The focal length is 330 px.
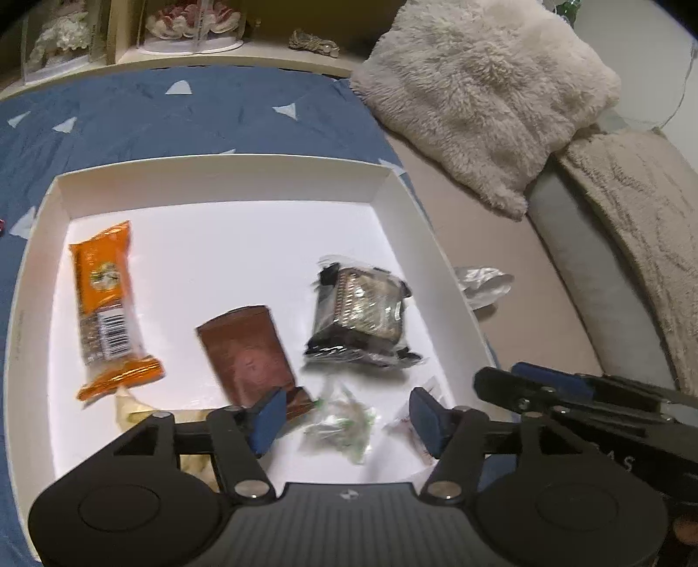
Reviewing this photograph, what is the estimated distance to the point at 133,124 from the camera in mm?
267

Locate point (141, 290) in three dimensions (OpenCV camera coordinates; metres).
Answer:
(-0.156, -0.021, 0.209)

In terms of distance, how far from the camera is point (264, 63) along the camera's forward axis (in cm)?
41.4

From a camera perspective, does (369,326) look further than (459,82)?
No

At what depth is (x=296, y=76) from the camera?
1.351ft

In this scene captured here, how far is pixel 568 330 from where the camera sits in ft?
1.38

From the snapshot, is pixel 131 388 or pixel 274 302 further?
pixel 274 302

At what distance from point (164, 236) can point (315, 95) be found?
32.8cm

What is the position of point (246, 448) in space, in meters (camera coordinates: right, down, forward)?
(-0.026, 0.034, 0.077)

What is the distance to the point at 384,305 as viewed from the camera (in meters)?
0.23

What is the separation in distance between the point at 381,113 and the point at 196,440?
50.7 cm

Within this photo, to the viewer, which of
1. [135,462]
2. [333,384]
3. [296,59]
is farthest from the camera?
[296,59]

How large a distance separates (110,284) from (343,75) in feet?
1.79

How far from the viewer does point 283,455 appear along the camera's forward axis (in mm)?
197

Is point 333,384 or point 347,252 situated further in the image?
point 347,252

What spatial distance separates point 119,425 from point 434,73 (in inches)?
20.74

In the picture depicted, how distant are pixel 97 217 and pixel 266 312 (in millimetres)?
186

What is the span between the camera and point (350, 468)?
20.9 centimetres

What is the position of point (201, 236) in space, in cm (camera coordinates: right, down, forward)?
(-12.3, -6.8, 24.8)

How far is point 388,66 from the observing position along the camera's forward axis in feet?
1.27

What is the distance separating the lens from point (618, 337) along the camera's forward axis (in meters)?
0.38

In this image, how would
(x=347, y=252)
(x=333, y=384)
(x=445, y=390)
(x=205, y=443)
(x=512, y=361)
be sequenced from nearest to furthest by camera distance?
1. (x=205, y=443)
2. (x=333, y=384)
3. (x=445, y=390)
4. (x=347, y=252)
5. (x=512, y=361)

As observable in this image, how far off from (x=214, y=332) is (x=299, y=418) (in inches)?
3.26
